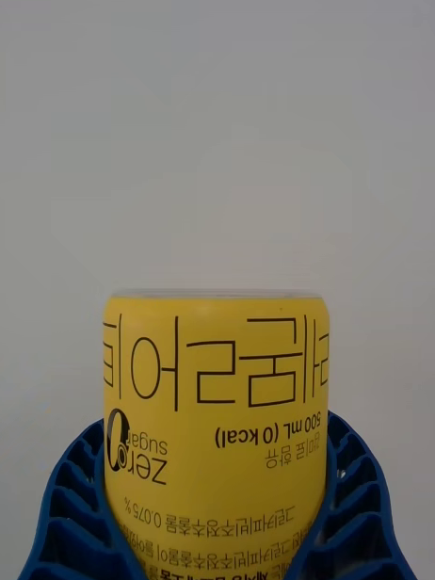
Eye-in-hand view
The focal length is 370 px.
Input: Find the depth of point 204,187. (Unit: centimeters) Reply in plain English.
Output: Point 204,187 sits 20.8 cm from the camera.
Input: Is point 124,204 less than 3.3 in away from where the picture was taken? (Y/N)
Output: N
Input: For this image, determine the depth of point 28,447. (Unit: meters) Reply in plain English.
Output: The z-distance from the camera to point 28,447 is 0.216 m.
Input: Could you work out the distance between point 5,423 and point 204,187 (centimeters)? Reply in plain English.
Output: A string stretched from point 5,423 to point 204,187 would measure 18.1 cm.
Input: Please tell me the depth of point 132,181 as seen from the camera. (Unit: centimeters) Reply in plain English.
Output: The distance from the camera to point 132,181 is 20.8 cm.
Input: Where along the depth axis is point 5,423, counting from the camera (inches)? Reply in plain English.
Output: Measured from the camera, point 5,423 is 8.5 in away.
